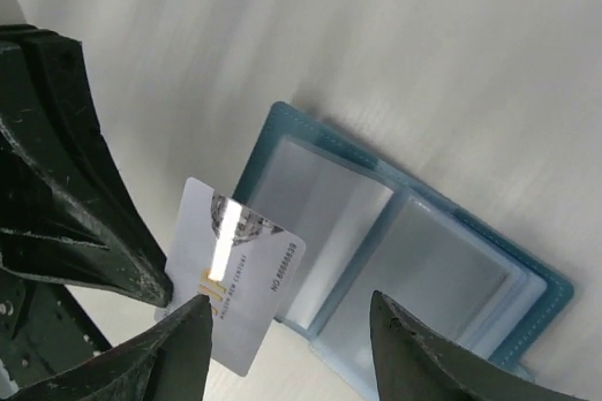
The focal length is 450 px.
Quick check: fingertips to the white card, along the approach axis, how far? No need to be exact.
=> Roughly 3 centimeters.
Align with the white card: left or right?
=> Left, judging by the image.
